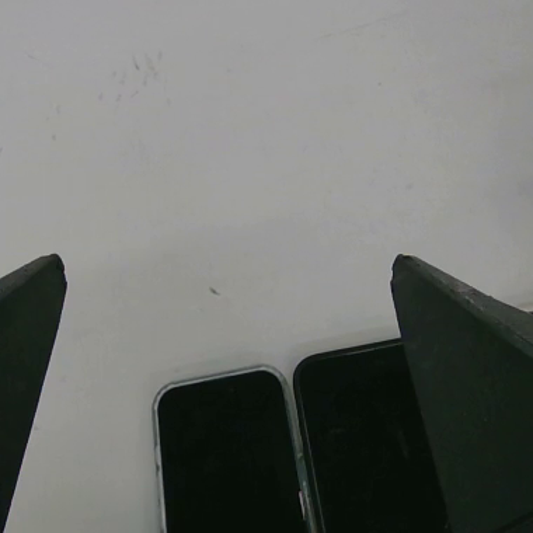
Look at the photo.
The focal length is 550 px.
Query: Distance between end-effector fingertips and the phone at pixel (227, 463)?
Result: Roughly 16.7 centimeters
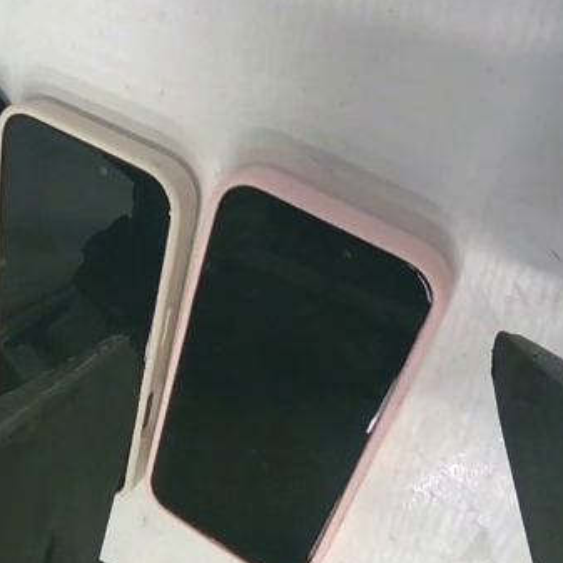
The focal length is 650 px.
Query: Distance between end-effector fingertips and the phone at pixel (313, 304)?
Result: Roughly 4.4 centimeters
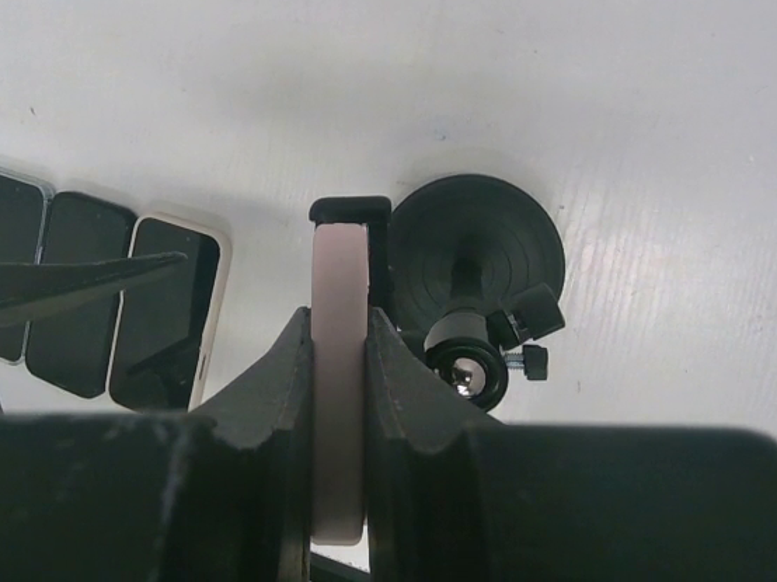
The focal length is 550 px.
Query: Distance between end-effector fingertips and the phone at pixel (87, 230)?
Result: Roughly 32.0 centimeters
